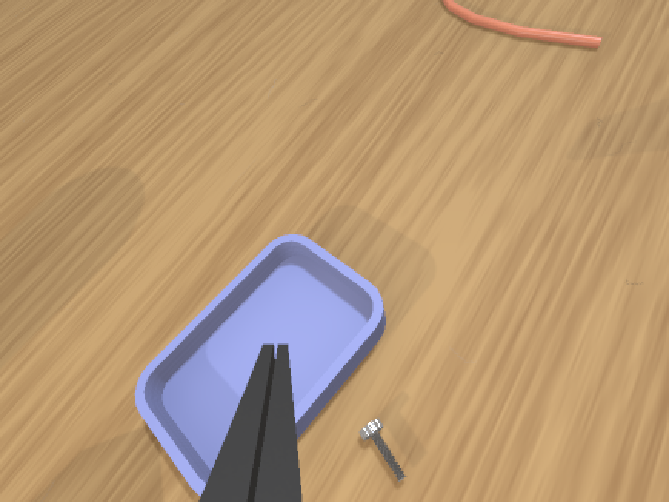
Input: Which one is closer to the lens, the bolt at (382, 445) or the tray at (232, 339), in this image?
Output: bolt
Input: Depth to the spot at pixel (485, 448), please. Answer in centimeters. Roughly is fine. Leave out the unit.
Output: 15
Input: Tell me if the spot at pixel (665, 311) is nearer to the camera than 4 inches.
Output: No
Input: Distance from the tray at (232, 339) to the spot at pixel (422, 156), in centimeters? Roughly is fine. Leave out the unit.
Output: 14
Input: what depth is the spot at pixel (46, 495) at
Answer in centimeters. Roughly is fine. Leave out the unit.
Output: 17
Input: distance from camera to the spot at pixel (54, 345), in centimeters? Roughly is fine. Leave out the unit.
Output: 21
